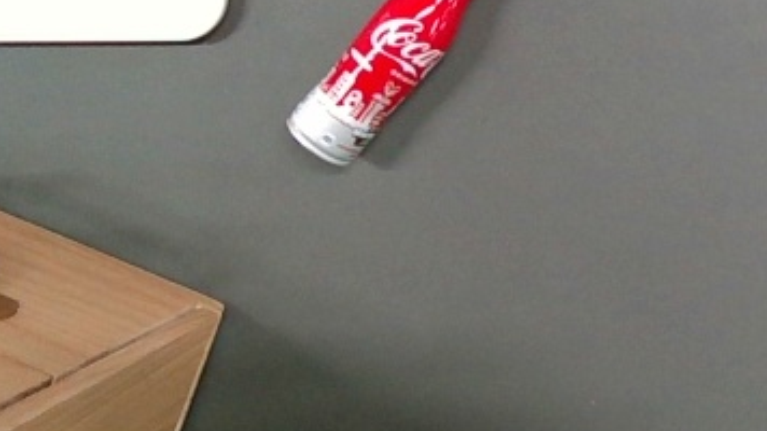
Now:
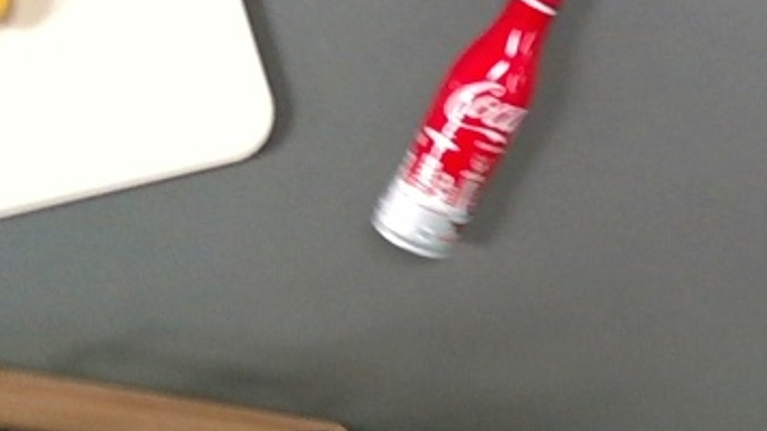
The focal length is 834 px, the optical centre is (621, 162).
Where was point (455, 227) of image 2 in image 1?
[355, 139]
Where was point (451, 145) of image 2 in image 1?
[367, 66]
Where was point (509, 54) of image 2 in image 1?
[437, 0]
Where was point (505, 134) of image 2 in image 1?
[416, 68]
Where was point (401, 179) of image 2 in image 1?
[319, 88]
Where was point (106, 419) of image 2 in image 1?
[8, 240]
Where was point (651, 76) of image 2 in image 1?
[562, 51]
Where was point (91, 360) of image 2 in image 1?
[11, 192]
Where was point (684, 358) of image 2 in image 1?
[538, 309]
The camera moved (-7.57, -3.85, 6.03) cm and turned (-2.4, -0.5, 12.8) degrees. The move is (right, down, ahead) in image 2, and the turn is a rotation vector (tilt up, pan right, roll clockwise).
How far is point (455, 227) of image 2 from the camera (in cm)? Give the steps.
In image 1: (355, 139)
Lens distortion: small
Corrected for the turn = (355, 139) rotated by (2.4, 0.5, -12.8) degrees = (360, 163)
Parallax in x = 360 - 455 = -95 px
Pixels from centre = 360 - 621 = -261 px
Depth = (focal length * move right - pixels from centre * move ahead) / parallax = (834 * (-7.57) - (-261) * 6.03) / (-95) = (-6313.38 - (-1573.83)) / (-95) = -4739.55 / (-95) = 49.9 cm
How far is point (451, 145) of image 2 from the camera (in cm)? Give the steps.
In image 1: (367, 66)
Lens distortion: small
Corrected for the turn = (367, 66) rotated by (2.4, 0.5, -12.8) degrees = (355, 89)
Parallax in x = 355 - 451 = -96 px
Pixels from centre = 355 - 621 = -266 px
Depth = (focal length * move right - pixels from centre * move ahead) / parallax = (834 * (-7.57) - (-266) * 6.03) / (-96) = (-6313.38 - (-1603.98)) / (-96) = -4709.4 / (-96) = 49.1 cm
